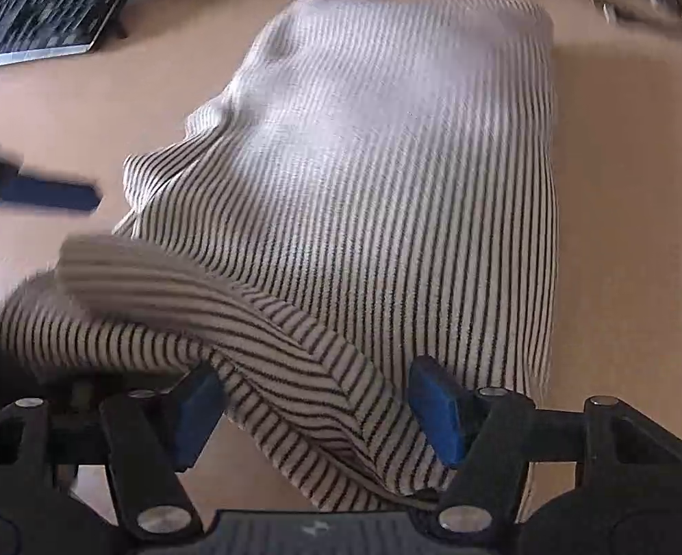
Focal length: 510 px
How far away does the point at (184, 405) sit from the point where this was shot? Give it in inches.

4.0 inches

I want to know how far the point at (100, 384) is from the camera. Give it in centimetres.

13.8 centimetres

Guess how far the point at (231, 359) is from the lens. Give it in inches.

5.4 inches

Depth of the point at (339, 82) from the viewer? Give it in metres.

0.245 metres

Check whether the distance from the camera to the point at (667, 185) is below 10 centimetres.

no

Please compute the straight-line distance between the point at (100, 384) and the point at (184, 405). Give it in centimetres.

5.4 centimetres

